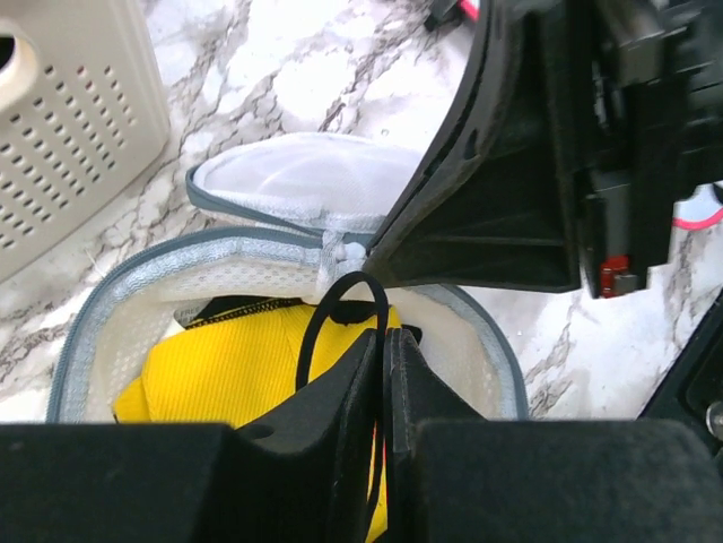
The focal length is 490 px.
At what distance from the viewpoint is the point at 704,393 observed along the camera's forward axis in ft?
1.106

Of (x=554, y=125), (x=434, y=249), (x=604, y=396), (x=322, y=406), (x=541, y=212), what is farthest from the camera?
(x=604, y=396)

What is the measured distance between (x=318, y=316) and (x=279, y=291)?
19 millimetres

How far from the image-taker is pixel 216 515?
1.24 inches

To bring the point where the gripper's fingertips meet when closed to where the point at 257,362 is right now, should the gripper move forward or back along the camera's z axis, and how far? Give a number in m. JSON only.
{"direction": "forward", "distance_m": 0.066}

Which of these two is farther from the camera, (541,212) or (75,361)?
(75,361)

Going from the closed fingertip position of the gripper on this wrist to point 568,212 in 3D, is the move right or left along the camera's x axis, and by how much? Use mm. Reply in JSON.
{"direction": "right", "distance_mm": 53}

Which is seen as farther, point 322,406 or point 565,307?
point 565,307

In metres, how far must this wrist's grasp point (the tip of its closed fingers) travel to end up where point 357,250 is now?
0.056

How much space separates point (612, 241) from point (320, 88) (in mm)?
271

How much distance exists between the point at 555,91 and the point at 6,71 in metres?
0.181

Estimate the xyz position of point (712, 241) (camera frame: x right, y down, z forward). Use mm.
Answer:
(293, -25, 380)

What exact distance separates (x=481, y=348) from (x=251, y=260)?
10.9 centimetres

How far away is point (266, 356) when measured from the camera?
0.710 feet

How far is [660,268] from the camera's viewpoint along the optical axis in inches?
14.37

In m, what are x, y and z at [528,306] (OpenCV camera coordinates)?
(0.118, 0.024, 0.337)

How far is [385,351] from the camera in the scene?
12.3cm

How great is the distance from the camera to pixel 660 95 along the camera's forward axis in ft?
0.317

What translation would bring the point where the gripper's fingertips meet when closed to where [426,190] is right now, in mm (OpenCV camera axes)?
(14, -46, 8)

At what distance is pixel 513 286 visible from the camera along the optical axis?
0.173 metres

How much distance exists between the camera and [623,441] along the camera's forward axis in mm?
32

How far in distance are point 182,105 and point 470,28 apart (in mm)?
230

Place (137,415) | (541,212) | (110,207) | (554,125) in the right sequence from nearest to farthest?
(554,125)
(541,212)
(137,415)
(110,207)

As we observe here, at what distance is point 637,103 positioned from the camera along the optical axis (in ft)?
0.324

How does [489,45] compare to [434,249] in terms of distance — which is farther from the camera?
[434,249]

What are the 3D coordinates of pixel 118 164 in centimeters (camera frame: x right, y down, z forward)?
(-13.1, -5.8, 27.9)

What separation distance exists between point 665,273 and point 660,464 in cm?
40.1
